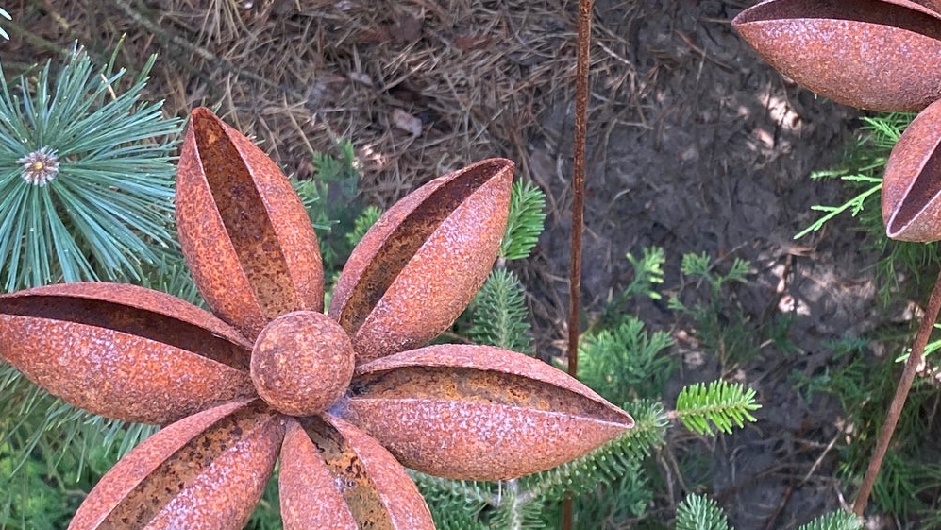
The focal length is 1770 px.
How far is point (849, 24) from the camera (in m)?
0.534
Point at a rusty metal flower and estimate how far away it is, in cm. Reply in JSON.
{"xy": [294, 394], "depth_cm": 49.1}
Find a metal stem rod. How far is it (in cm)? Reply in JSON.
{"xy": [580, 196], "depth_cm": 64.2}
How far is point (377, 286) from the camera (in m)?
0.537
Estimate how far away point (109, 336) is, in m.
0.487
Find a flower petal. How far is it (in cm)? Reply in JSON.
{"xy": [480, 414], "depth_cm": 49.7}
